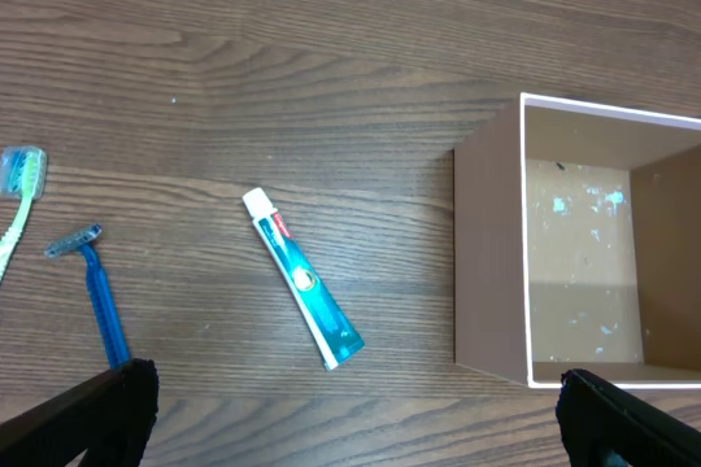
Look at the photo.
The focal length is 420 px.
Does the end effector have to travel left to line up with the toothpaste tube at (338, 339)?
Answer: yep
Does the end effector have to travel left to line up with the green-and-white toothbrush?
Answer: yep
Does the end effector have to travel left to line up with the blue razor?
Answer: yep
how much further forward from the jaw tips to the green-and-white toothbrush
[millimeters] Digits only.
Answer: 202
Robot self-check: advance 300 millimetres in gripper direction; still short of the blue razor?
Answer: nope
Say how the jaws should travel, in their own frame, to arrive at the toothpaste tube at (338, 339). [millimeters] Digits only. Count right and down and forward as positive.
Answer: -13, 136, 178
